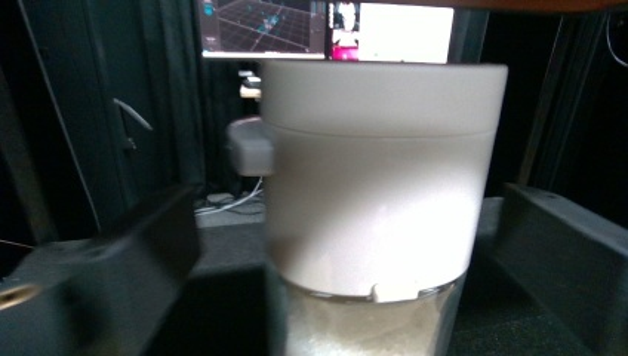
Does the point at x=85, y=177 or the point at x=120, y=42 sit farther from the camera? Looks like the point at x=120, y=42.
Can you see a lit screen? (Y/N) Y
